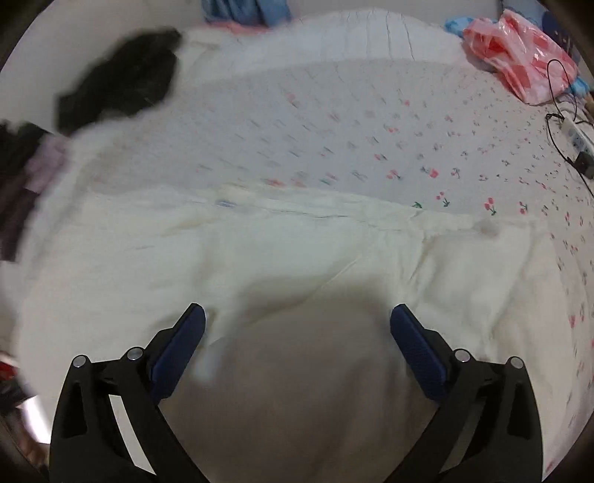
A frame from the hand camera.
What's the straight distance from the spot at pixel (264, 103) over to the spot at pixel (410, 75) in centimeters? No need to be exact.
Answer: I get 30 cm.
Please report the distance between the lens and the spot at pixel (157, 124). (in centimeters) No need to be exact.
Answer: Close to 45 cm.
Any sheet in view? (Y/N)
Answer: Y
